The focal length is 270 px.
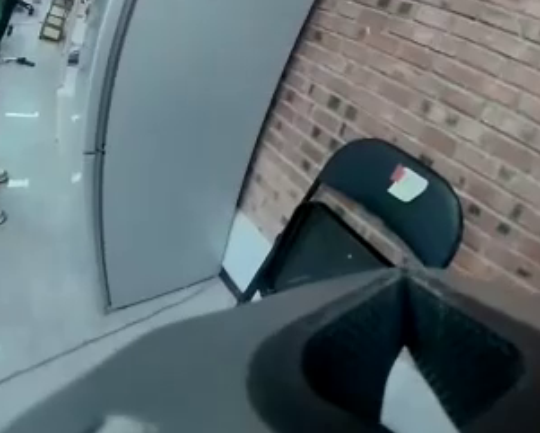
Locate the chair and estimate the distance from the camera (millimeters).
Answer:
(386, 203), 639 millimeters

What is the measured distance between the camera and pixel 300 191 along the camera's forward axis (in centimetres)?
95.9

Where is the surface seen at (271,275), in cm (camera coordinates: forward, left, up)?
(95.9, -0.2, -19.4)

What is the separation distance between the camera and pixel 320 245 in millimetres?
792

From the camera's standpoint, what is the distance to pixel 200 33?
2.046 ft

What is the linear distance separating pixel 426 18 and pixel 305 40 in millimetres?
440

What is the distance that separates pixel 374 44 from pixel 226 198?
0.77 metres

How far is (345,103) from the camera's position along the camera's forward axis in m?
0.74

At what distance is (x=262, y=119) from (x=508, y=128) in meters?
0.78

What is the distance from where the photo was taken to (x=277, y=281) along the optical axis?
3.197 ft

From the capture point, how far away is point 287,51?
787 millimetres

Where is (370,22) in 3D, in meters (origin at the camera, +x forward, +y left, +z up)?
(0.610, -0.247, 0.552)

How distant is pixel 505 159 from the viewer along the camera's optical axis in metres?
0.43

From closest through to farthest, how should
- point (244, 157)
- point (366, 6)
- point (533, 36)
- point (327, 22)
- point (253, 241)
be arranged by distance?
point (533, 36) → point (366, 6) → point (327, 22) → point (244, 157) → point (253, 241)

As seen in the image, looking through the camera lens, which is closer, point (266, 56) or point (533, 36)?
point (533, 36)

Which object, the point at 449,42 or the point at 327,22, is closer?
the point at 449,42

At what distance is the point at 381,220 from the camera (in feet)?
2.18

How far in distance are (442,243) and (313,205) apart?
370 millimetres
